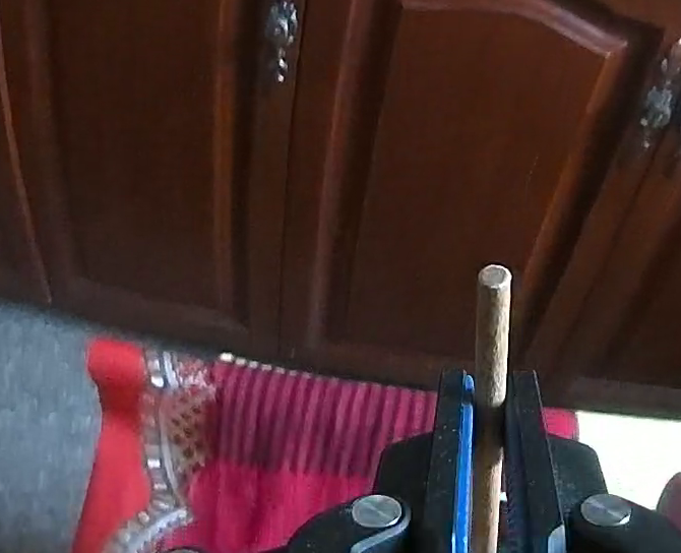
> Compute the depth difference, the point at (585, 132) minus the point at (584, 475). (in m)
0.535 metres
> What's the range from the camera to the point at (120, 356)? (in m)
0.342 metres
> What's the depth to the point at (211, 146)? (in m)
0.729 metres
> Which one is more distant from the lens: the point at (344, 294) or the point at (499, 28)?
the point at (344, 294)
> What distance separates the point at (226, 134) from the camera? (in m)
0.713 metres
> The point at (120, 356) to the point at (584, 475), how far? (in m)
0.302 metres
